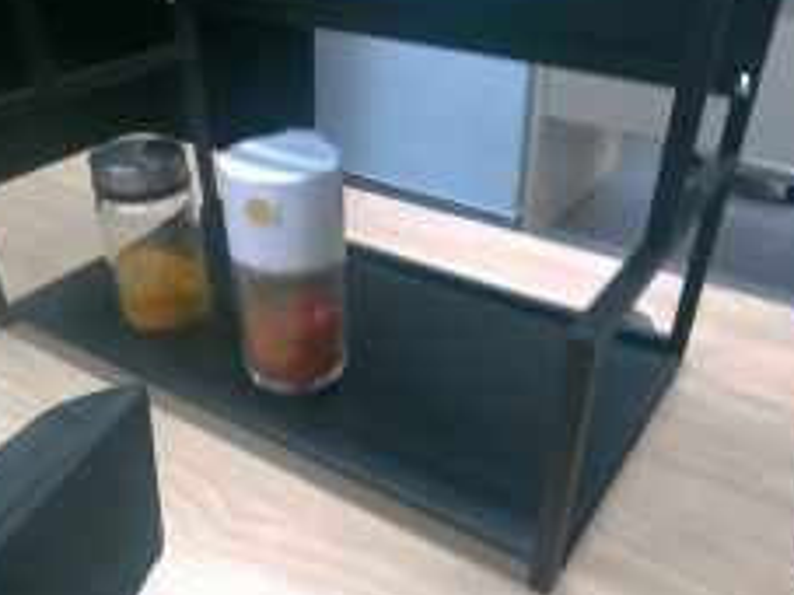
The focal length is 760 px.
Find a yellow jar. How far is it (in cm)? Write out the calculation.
Location: (148, 239)
Edges: (136, 133), (164, 331)
Apparent size = sqrt((164 - 136)^2 + (331 - 133)^2) = 200 px
Real size ≈ 11.5 cm
Depth = focal length * real size / apparent size = 760 * 11.5 / 200 = 43.7 cm
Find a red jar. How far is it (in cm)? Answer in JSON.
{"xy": [288, 264], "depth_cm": 36.0}
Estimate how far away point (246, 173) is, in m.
0.339
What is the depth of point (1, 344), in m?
0.469
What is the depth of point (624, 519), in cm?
35.6
